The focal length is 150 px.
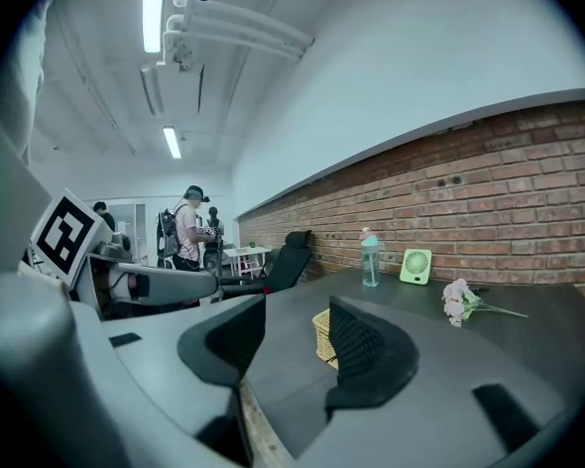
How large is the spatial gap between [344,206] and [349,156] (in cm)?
35.3

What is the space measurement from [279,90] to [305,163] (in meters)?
1.23

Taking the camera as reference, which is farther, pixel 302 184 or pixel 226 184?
pixel 226 184

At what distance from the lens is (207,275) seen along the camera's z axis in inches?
5.55

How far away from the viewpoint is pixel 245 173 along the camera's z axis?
107.50 inches

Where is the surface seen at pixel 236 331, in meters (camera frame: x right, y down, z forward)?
(-0.029, 0.050, 0.067)

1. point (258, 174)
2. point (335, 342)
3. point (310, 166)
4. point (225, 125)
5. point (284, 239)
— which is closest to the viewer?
point (335, 342)

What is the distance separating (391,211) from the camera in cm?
71.2

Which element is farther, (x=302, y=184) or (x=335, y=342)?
(x=302, y=184)

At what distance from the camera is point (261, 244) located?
258.7 cm

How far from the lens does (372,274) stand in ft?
2.08

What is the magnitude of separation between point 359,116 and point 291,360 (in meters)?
1.07

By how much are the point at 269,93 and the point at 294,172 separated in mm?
1514

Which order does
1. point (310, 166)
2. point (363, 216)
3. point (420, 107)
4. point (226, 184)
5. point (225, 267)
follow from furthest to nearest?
point (226, 184)
point (225, 267)
point (310, 166)
point (363, 216)
point (420, 107)

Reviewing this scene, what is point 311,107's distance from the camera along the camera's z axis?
3.102 feet

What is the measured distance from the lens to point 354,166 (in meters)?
0.88

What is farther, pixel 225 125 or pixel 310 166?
pixel 225 125

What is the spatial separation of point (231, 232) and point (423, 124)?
4.46 m

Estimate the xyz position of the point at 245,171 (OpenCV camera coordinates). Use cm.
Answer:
(-92.9, -121.7, 271.9)

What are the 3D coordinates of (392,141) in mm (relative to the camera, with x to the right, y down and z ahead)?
(471, -438, 550)

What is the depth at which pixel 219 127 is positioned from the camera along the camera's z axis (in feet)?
7.96

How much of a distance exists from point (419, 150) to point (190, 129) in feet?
11.78

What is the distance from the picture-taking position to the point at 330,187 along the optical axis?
3.574ft
